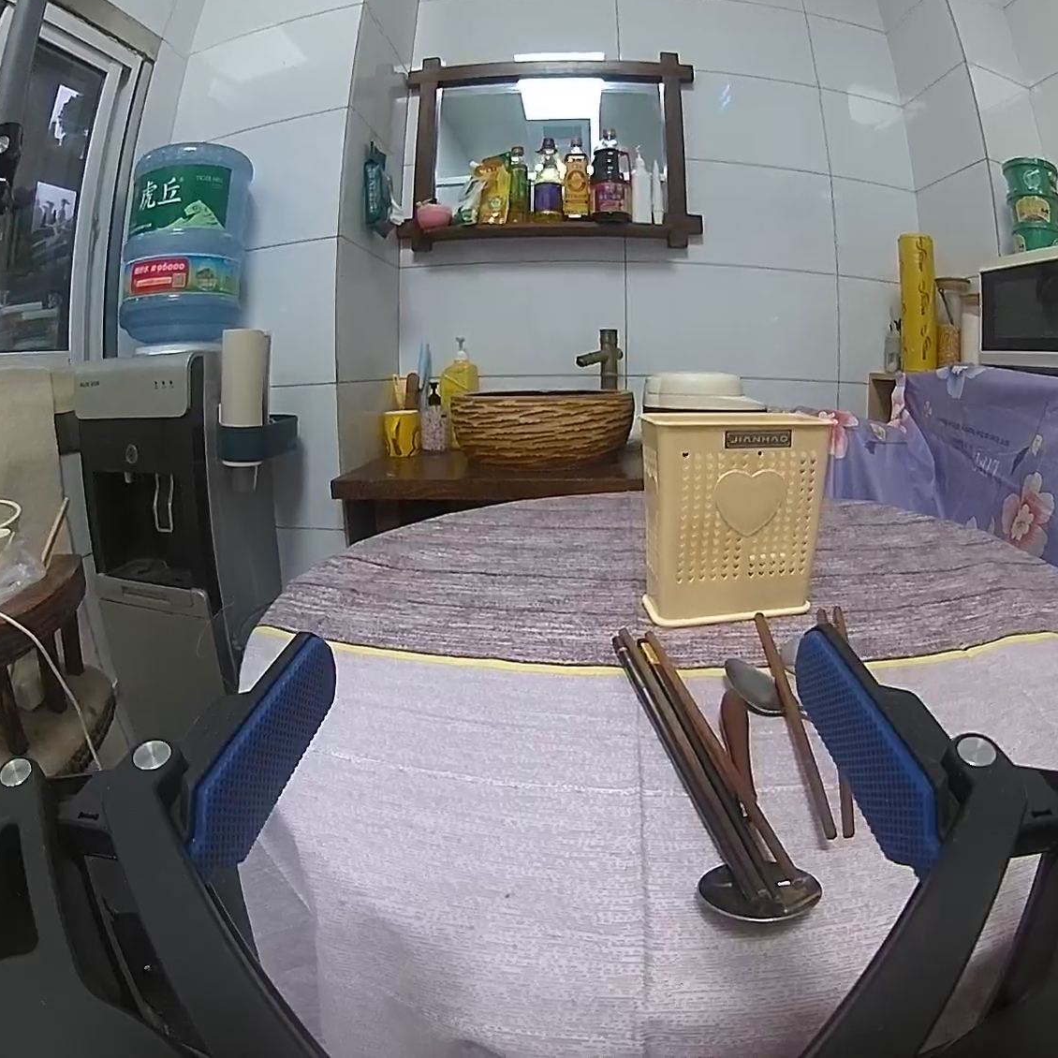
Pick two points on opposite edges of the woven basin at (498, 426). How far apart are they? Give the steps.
Physical size: about 13.6 cm
Edges: (542, 391), (543, 464)
Size in the image = sqrt((543 - 542)^2 + (464 - 391)^2) = 73 px
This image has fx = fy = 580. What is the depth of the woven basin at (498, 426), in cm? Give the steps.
Depth = focal length * physical size / size in the image = 580 * 13.6 / 73 = 108.1 cm
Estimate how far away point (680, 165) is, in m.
1.331
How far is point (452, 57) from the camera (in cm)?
131.2
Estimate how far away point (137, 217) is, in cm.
77.1
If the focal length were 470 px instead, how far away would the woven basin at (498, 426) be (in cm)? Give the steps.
Depth = focal length * physical size / size in the image = 470 * 13.6 / 73 = 87.6 cm
